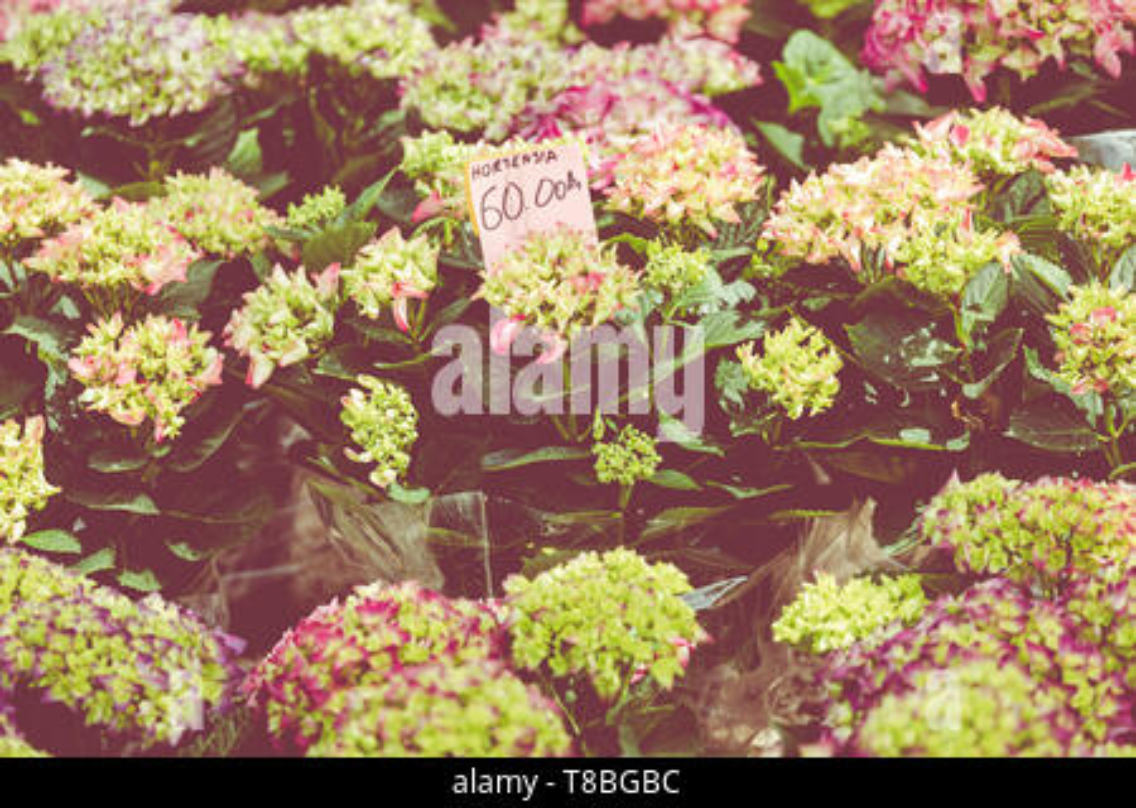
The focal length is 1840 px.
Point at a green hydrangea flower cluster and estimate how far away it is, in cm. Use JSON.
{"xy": [445, 718], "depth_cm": 87.9}
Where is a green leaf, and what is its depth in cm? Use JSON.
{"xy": [826, 87], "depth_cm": 148.8}
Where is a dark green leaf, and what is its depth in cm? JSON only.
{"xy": [531, 458], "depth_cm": 112.3}
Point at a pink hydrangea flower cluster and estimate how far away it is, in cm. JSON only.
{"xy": [364, 655], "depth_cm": 94.4}
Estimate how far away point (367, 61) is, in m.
1.412
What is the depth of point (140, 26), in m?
1.345
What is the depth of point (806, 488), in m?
1.187
